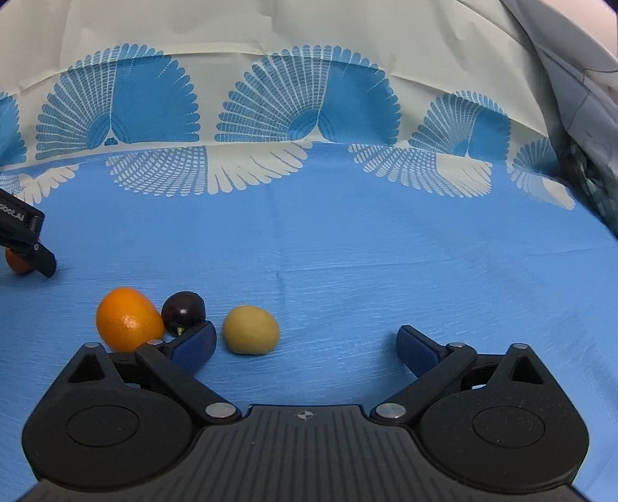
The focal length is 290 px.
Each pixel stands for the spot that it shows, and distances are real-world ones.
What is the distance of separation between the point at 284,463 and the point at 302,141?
0.388 m

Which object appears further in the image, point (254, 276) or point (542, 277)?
point (542, 277)

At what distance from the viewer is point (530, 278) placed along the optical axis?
202 mm

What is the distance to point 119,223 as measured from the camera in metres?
0.211

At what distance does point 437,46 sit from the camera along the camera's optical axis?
13.64 inches

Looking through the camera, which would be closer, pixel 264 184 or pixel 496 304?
pixel 496 304

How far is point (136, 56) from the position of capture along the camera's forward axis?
266mm

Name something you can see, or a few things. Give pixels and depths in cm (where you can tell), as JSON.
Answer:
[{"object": "stemmed orange", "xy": [15, 265]}, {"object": "yellow fruit", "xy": [252, 329], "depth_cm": 13.2}, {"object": "blue cloth", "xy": [387, 270], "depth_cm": 19.7}, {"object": "dark round fruit", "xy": [184, 311], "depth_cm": 12.6}, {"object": "oval orange fruit", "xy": [129, 320], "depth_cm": 11.5}]

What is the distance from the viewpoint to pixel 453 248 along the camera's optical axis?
22.6 centimetres

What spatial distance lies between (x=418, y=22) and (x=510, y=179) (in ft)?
1.011

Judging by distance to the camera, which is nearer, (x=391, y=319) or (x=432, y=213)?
(x=391, y=319)

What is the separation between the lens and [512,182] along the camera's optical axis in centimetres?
39.1

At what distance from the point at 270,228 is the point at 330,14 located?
339mm

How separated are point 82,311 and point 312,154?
300mm

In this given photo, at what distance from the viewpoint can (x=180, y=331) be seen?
12.6 centimetres

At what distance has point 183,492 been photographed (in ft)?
0.105

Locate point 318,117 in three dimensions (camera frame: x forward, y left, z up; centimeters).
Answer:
(37.5, -1.6, 19.8)

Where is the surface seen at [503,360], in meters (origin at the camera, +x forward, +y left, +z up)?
(0.072, -0.062, -0.032)
